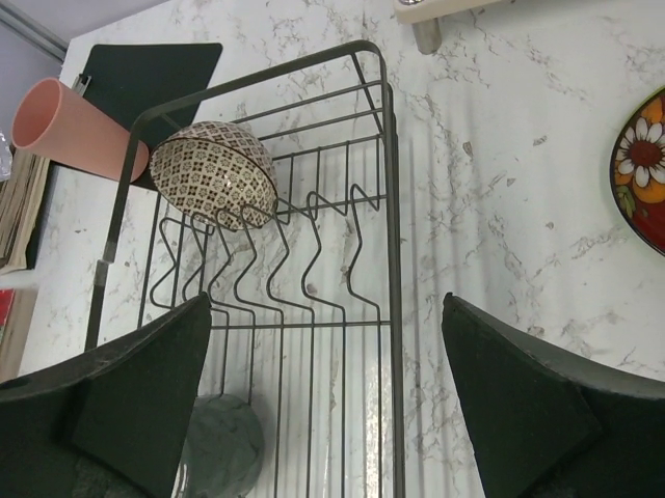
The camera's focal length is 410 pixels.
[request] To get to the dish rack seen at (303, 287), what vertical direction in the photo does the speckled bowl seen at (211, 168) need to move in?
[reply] Down
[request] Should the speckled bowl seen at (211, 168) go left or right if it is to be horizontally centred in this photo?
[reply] Right
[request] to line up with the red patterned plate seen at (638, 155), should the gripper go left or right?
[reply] Right
